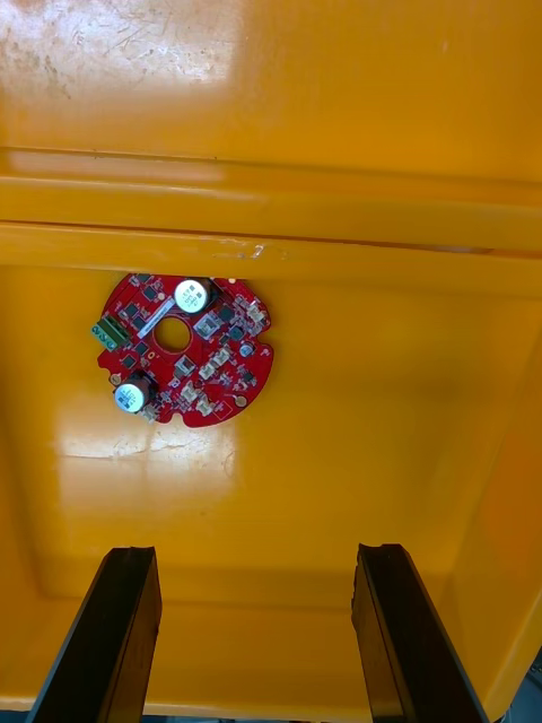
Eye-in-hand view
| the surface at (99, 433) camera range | 26.6 centimetres |
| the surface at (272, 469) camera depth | 27.6 centimetres |
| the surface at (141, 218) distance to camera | 15.0 centimetres |
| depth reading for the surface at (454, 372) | 24.7 centimetres |
